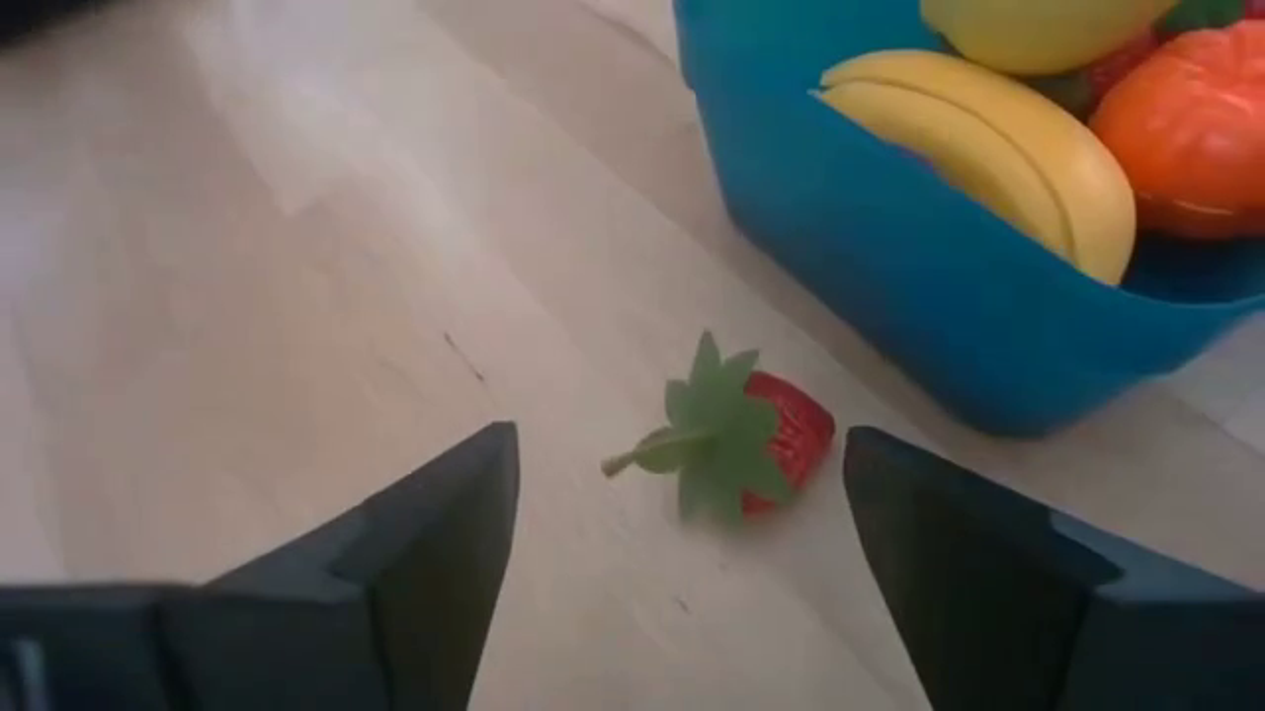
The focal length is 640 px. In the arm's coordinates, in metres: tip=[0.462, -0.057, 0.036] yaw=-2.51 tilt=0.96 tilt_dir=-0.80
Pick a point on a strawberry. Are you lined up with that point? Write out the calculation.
Strawberry: at (744, 445)
Going straight down, the gripper lands at: (718, 546)
Offset right in the image ≈ 0.009 m
Offset up in the image ≈ 0.012 m
Image right, in the arm's axes = (cos(yaw), sin(yaw)) = (cos(-2.51), sin(-2.51)) = (-0.807, -0.590)
Image up, in the arm's axes = (-sin(yaw), cos(yaw)) = (0.590, -0.807)
Move = offset right × image right + offset up × image up = 0.009 × (-0.807, -0.590) + 0.012 × (0.590, -0.807) = (0.000, -0.015) m
Goal = tip + move = (0.462, -0.057) + (0.000, -0.015) = (0.462, -0.072) m
Distance to move = √(0.000² + (-0.015)²) = 0.015 m
Lined up (within 0.02 m)? 0.015 < 0.02, so yes
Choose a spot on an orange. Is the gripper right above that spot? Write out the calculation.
Orange: at (1184, 129)
Going straight down, the gripper lands at: (718, 546)
Offset right in the image ≈ 0.115 m
Offset up in the image ≈ 0.078 m
Image right, in the arm's axes = (cos(yaw), sin(yaw)) = (cos(-2.51), sin(-2.51)) = (-0.807, -0.590)
Image up, in the arm's axes = (-sin(yaw), cos(yaw)) = (0.590, -0.807)
Move = offset right × image right + offset up × image up = 0.115 × (-0.807, -0.590) + 0.078 × (0.590, -0.807) = (-0.047, -0.131) m
Goal = tip + move = (0.462, -0.057) + (-0.047, -0.131) = (0.415, -0.188) m
Distance to move = √((-0.047)² + (-0.131)²) = 0.139 m
Lined up (within 0.02 m)? 0.139 ≥ 0.02, so no
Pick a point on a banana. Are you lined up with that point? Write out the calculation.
Banana: at (997, 121)
Going straight down, the gripper lands at: (718, 546)
Offset right in the image ≈ 0.075 m
Offset up in the image ≈ 0.083 m
Image right, in the arm's axes = (cos(yaw), sin(yaw)) = (cos(-2.51), sin(-2.51)) = (-0.807, -0.590)
Image up, in the arm's axes = (-sin(yaw), cos(yaw)) = (0.590, -0.807)
Move = offset right × image right + offset up × image up = 0.075 × (-0.807, -0.590) + 0.083 × (0.590, -0.807) = (-0.012, -0.111) m
Goal = tip + move = (0.462, -0.057) + (-0.012, -0.111) = (0.450, -0.168) m
Distance to move = √((-0.012)² + (-0.111)²) = 0.112 m
Lined up (within 0.02 m)? 0.112 ≥ 0.02, so no
